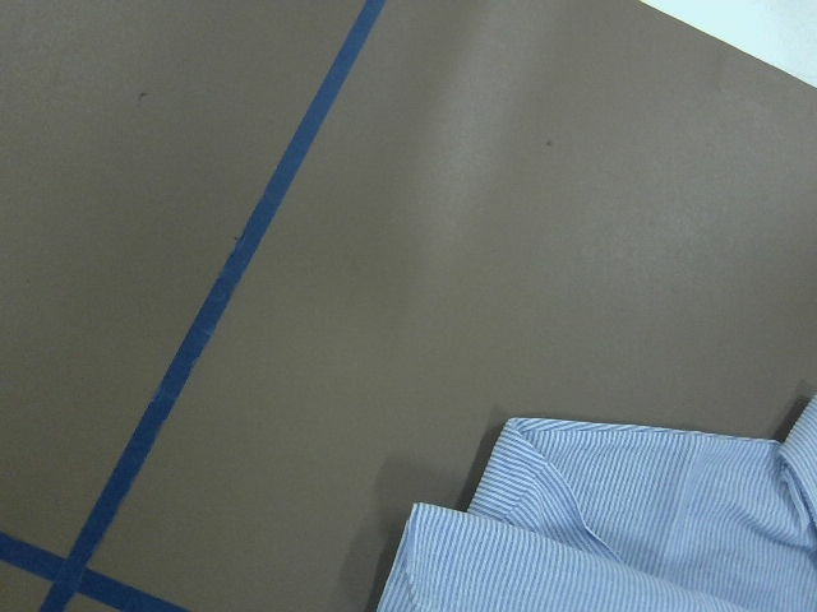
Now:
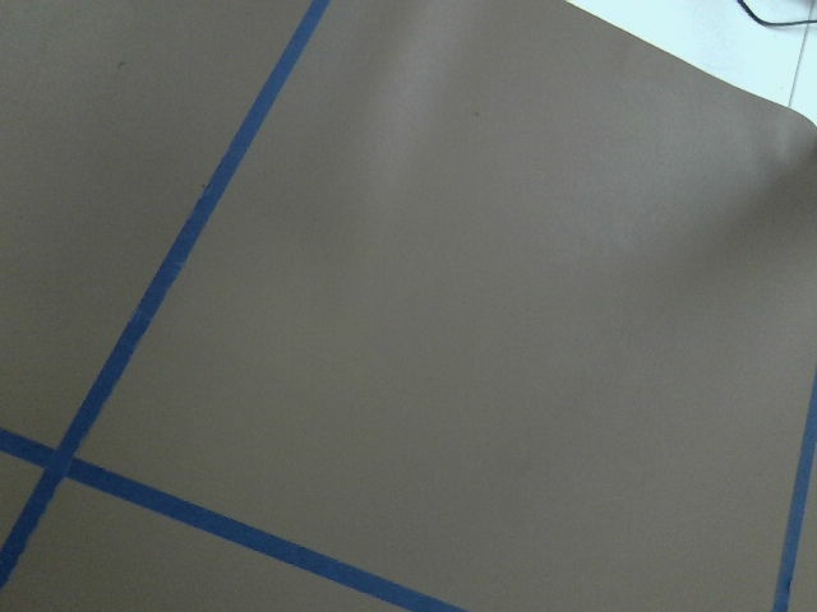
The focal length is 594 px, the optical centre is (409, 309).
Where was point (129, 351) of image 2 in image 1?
[150, 438]
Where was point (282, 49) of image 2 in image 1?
[325, 74]
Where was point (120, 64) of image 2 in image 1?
[140, 97]
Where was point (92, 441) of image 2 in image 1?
[107, 549]
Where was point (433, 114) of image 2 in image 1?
[499, 145]
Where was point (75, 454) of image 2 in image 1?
[88, 565]
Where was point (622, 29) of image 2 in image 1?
[716, 39]
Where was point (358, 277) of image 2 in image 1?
[414, 343]
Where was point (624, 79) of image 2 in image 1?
[720, 98]
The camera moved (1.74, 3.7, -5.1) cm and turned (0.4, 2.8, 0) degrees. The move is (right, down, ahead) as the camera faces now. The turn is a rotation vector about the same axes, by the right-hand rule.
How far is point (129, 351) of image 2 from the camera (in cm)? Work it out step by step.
Match in image 1: (150, 438)
Lens distortion: small
Without the rotation = (150, 438) rotated by (-0.4, -2.8, 0) degrees = (114, 445)
Shift in y = 445 - 351 = 94 px
Pixels from centre = 445 - 309 = 136 px
Depth = (focal length * move down - pixels from centre * move ahead) / shift = (594 * 3.7 - 136 * (-5.1)) / 94 = (2197.8 - (-693.6)) / 94 = 2891.4 / 94 = 30.8 cm
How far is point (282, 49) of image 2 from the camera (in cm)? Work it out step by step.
Match in image 1: (325, 74)
Lens distortion: small
Without the rotation = (325, 74) rotated by (-0.4, -2.8, 0) degrees = (295, 77)
Shift in y = 77 - 49 = 28 px
Pixels from centre = 77 - 309 = -232 px
Depth = (focal length * move down - pixels from centre * move ahead) / shift = (594 * 3.7 - (-232) * (-5.1)) / 28 = (2197.8 - 1183.2) / 28 = 1014.6 / 28 = 36.2 cm
